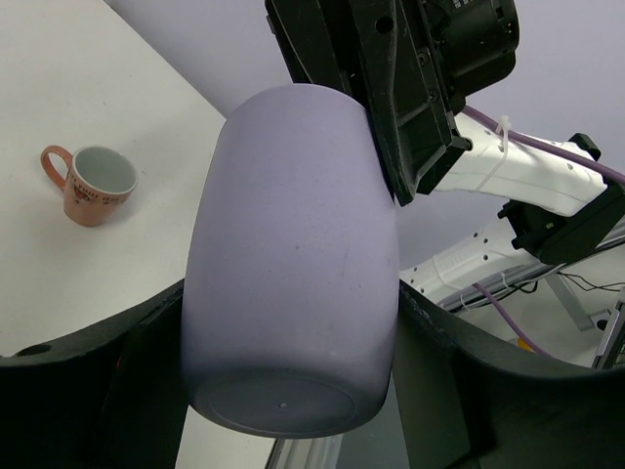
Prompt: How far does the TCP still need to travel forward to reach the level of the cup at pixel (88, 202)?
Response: 21.6 cm.

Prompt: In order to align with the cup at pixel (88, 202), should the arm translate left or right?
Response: Left.

